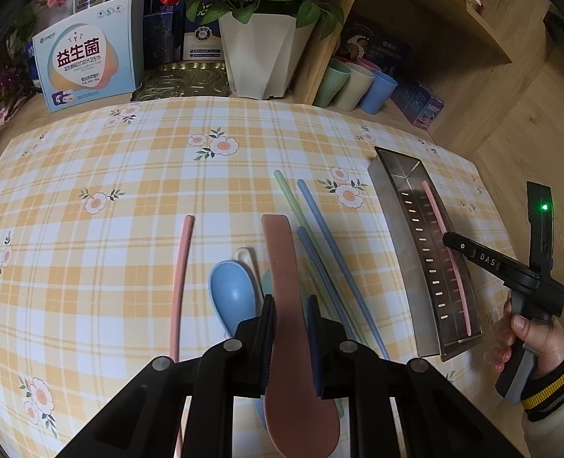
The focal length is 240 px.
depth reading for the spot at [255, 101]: 36.3 centimetres
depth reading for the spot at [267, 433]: 13.5 centimetres
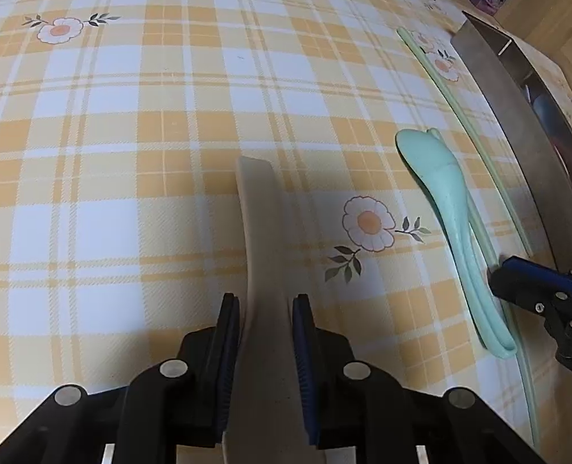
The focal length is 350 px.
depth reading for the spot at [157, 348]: 11.6 centimetres
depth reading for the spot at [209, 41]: 18.8 centimetres
